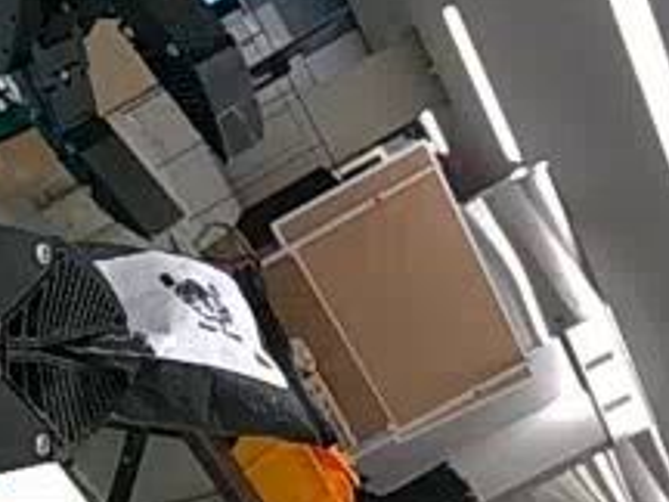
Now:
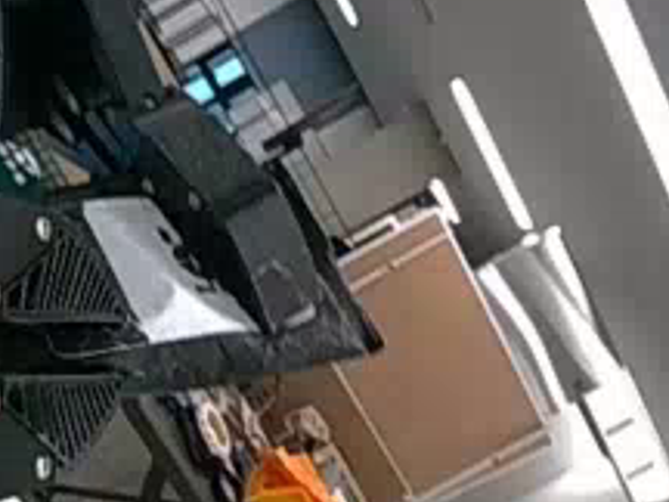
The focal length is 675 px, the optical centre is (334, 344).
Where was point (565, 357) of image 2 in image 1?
[550, 293]
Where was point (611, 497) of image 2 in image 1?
[588, 428]
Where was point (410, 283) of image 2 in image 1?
[396, 216]
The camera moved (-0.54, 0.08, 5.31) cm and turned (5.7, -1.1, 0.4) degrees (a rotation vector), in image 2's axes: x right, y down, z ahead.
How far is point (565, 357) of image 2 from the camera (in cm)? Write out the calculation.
In image 1: (550, 293)
Lens distortion: small
Without the rotation = (550, 293) rotated by (-5.7, 1.1, -0.4) degrees = (564, 359)
Shift in y = 359 - 357 = 2 px, too small to triangulate
Estimated depth ≈ 478.7 cm
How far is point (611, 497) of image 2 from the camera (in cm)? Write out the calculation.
In image 1: (588, 428)
Lens distortion: small
Without the rotation = (588, 428) rotated by (-5.7, 1.1, -0.4) degrees = (608, 496)
Shift in x = 608 - 611 = -3 px, too small to triangulate
Estimated depth ≈ 505.9 cm
